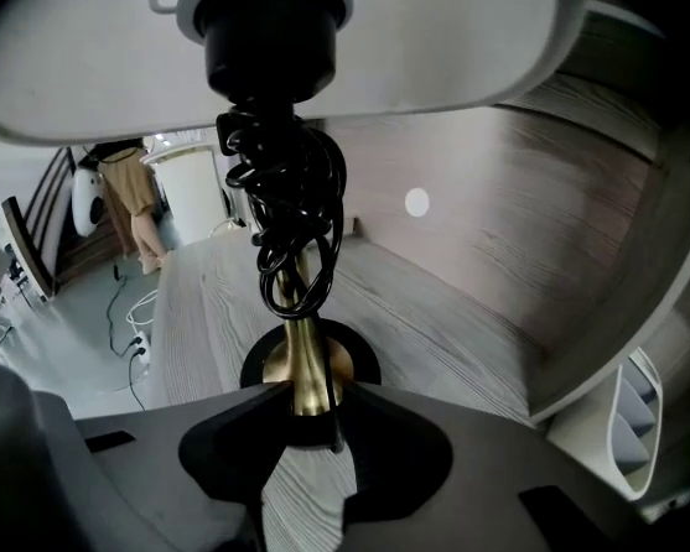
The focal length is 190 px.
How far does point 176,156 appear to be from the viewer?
588 mm

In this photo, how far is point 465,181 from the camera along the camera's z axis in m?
0.242

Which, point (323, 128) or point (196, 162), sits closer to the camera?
point (323, 128)

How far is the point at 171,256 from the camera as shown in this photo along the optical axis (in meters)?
0.365

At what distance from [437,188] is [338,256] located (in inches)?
8.66

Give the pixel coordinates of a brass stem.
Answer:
[300,366]

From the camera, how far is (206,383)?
153mm

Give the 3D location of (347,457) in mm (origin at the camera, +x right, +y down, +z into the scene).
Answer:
(6, 154, 120)

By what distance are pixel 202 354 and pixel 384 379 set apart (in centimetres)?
21.7

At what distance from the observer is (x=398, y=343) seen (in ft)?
0.722

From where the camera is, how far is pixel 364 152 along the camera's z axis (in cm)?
36.5

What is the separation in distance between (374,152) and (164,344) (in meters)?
0.491

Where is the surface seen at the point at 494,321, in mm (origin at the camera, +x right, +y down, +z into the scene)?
(235, 67, 249)

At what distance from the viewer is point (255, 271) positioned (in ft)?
1.078

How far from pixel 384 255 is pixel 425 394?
0.919ft

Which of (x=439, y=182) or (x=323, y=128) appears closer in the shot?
(x=439, y=182)

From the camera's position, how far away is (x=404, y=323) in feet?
0.808

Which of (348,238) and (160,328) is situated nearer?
(160,328)
